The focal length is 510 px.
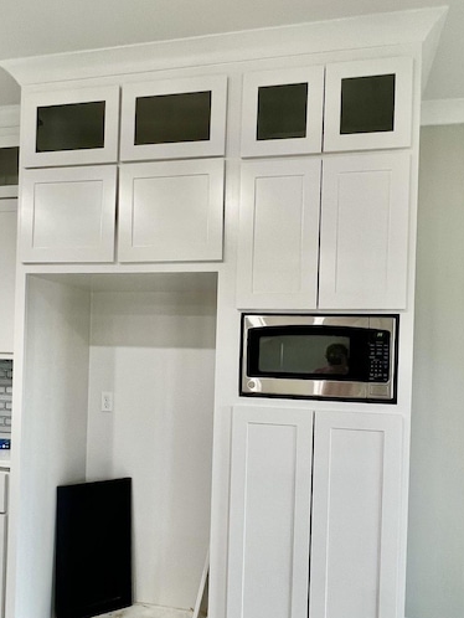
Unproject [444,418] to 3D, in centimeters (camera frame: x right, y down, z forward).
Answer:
(106, 55, 250)

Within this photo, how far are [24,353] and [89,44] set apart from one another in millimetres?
1347

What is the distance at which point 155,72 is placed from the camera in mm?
2291

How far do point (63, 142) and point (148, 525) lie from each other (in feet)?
6.61

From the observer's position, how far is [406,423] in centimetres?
189

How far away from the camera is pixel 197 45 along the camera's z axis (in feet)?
7.21

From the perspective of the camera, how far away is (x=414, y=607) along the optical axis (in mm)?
2447

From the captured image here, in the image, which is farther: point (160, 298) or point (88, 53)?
point (160, 298)

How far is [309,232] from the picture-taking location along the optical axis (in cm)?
203

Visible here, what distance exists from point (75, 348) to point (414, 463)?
6.18ft

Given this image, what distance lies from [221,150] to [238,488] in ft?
4.48

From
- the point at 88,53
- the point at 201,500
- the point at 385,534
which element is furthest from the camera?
the point at 201,500

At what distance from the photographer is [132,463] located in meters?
2.86

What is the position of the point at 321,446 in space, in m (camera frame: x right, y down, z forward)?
(0.35, 0.53, 1.93)

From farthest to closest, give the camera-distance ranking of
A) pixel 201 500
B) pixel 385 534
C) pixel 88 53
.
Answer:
pixel 201 500, pixel 88 53, pixel 385 534

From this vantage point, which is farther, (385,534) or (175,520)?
(175,520)

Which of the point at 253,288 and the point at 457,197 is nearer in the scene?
the point at 253,288

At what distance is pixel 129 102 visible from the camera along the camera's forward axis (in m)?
2.32

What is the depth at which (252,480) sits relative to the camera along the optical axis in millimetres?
1995

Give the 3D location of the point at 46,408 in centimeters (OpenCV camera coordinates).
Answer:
(-92, 50, 253)

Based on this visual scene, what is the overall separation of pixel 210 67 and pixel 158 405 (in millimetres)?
1672

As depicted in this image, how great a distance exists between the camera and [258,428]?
201 cm

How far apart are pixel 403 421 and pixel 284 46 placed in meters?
1.53
